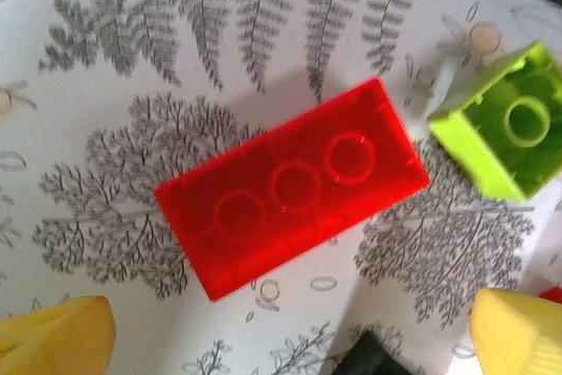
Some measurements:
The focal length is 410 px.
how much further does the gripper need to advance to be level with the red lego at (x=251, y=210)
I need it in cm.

1.8 centimetres.

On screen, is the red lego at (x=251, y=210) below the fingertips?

Nope.

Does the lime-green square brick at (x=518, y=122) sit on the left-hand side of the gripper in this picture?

Nope.

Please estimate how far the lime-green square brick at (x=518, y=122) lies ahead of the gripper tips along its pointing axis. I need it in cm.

3.9 centimetres.

